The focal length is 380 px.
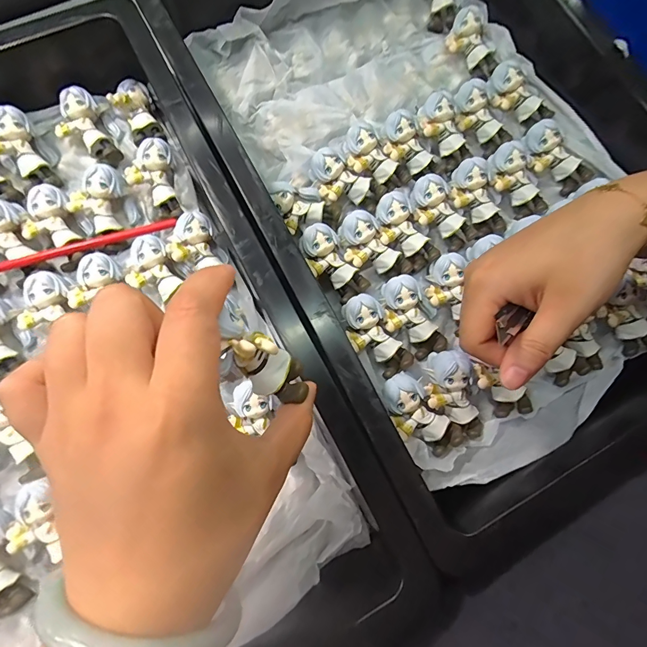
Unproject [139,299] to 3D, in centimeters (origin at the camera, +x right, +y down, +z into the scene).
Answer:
(-6.4, -0.8, 13.1)

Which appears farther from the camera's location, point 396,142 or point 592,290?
point 396,142

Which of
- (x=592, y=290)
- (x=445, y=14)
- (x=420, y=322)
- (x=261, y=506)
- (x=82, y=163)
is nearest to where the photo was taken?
(x=261, y=506)

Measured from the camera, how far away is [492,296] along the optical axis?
20.3 centimetres

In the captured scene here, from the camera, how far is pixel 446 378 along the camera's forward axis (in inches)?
10.29

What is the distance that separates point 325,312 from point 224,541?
13.6 cm

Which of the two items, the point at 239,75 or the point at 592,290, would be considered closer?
the point at 592,290

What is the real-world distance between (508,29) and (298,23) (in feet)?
0.60

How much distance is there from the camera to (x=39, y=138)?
0.30m

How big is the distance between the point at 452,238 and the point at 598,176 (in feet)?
0.41

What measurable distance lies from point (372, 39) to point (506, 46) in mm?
119

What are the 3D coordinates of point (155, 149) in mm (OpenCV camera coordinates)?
(-126, -130, 284)

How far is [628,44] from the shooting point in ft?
1.12

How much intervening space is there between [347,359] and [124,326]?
0.13m

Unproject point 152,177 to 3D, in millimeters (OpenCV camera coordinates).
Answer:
(-127, -109, 284)

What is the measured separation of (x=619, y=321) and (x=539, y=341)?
14.5 centimetres

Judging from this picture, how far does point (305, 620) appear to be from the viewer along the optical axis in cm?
24.3

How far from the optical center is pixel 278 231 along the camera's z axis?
0.24 meters

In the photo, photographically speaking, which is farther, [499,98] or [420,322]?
[499,98]

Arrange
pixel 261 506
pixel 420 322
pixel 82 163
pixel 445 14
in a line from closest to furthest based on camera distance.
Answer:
1. pixel 261 506
2. pixel 420 322
3. pixel 82 163
4. pixel 445 14

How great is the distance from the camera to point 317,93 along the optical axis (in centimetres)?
33.4

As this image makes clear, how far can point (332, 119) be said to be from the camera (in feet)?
1.09

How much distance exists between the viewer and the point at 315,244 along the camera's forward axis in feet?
0.92
